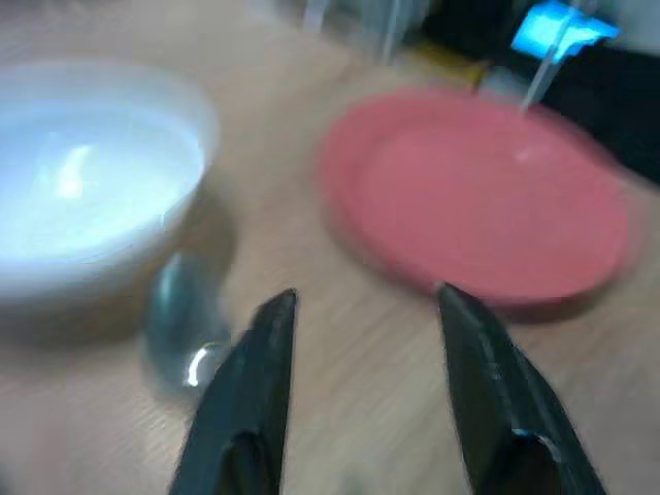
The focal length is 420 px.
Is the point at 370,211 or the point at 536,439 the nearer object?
the point at 536,439

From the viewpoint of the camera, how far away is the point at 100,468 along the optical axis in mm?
160

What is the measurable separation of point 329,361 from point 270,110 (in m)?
0.21

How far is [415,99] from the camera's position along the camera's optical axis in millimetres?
333

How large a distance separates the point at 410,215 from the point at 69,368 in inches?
7.73

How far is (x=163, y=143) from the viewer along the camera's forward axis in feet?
0.84

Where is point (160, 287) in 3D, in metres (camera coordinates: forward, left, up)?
(0.195, 0.082, -0.020)

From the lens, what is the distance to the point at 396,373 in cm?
19.6

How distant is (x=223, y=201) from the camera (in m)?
0.26

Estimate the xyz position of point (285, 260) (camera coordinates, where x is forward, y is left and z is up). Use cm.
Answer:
(23.2, 2.8, -0.8)

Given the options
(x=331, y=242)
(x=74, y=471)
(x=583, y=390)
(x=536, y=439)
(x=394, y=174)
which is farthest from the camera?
(x=394, y=174)

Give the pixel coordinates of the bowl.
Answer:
(93, 195)

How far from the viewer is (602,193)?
280mm

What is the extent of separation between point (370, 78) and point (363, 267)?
20.5cm

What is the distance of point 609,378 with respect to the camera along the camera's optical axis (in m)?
0.20

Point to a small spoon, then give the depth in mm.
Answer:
(189, 332), 192 mm

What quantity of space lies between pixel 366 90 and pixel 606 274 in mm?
228

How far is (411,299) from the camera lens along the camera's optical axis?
0.22 metres

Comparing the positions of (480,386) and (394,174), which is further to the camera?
(394,174)
